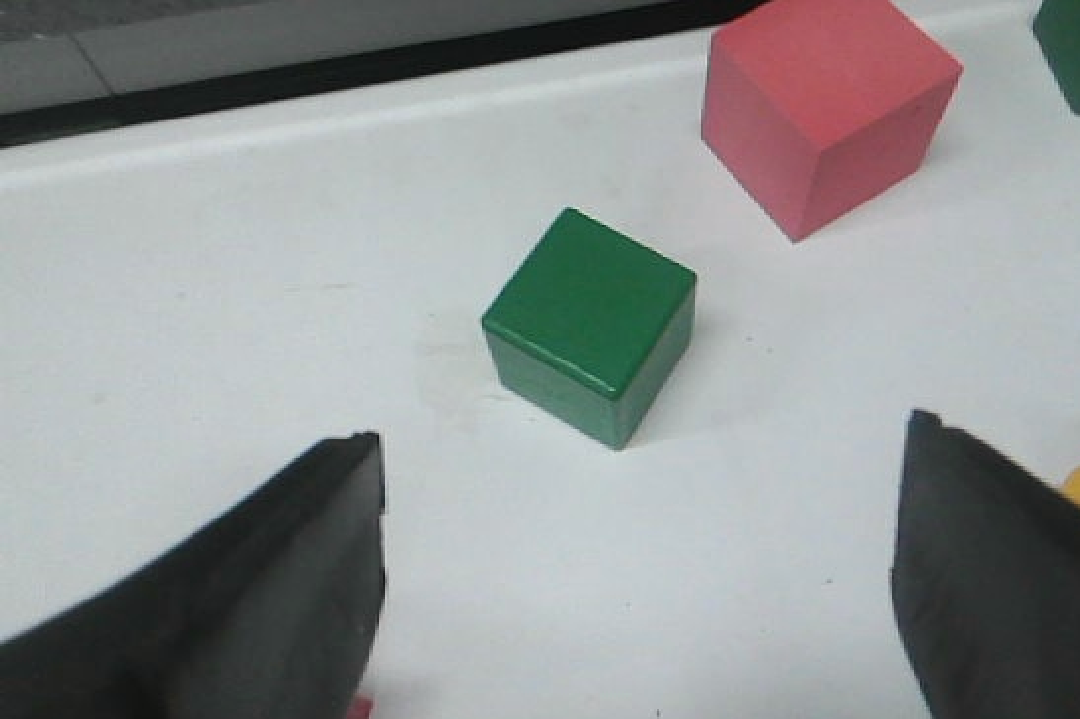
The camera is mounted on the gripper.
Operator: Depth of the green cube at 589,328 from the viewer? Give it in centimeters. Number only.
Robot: 28.4
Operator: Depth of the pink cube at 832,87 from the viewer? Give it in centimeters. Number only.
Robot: 31.5
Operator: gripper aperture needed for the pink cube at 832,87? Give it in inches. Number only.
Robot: 3.2
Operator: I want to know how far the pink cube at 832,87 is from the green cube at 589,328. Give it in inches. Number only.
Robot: 4.4
